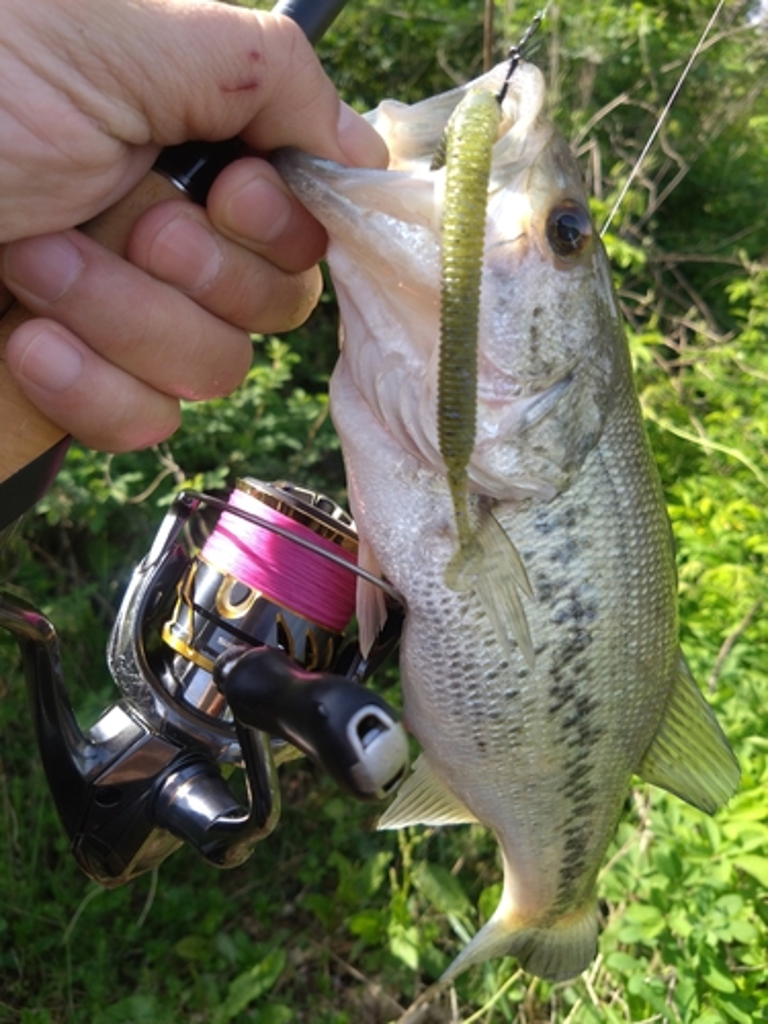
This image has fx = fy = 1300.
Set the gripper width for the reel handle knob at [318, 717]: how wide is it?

To fit around the reel handle knob at [318, 717], the fingers should spread 1.6 cm.

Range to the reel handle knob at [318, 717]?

The distance from the camera to the reel handle knob at [318, 717] is 25.5 cm.

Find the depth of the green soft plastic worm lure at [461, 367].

From the viewpoint of this photo, the green soft plastic worm lure at [461, 367] is 26.8 cm away.

